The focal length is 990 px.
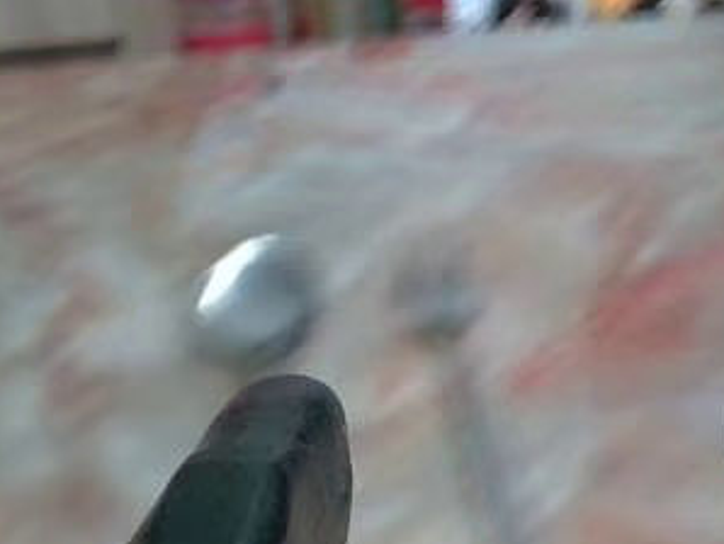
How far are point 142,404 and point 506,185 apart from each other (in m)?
0.219

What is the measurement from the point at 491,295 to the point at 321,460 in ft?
0.820

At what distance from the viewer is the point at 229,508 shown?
6.9cm

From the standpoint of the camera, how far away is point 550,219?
0.399 metres

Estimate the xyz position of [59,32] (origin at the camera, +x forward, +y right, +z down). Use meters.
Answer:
(0.959, -0.278, -0.220)

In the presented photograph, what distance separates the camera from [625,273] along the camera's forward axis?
1.117ft

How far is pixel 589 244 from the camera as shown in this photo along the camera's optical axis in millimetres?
369

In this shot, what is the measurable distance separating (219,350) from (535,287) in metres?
0.107

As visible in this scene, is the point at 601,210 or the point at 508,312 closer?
the point at 508,312

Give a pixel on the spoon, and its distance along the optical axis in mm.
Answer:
(253,297), 314 mm

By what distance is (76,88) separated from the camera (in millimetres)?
720

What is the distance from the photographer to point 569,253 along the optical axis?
362 millimetres

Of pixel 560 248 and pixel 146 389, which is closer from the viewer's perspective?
pixel 146 389

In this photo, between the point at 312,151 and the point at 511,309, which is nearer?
the point at 511,309

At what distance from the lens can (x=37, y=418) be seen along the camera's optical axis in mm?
286

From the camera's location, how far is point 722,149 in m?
0.474

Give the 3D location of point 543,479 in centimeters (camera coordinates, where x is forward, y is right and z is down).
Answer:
(23.0, 4.3, 5.0)

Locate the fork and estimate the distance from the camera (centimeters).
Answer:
[477,433], 25.0 centimeters

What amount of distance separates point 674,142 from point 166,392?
1.027ft
